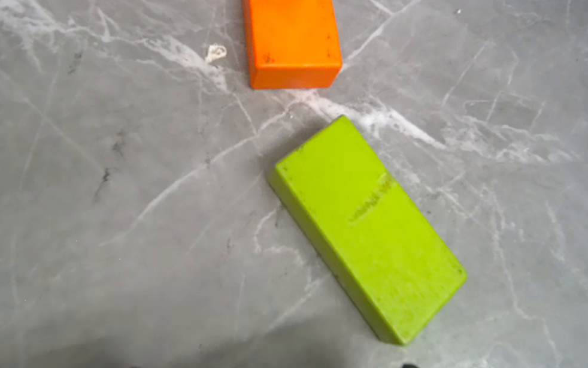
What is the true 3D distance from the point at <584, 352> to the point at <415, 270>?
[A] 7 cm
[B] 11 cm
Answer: [A]
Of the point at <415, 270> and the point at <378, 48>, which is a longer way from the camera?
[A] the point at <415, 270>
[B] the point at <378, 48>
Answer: [B]
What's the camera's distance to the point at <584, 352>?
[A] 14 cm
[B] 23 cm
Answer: [A]
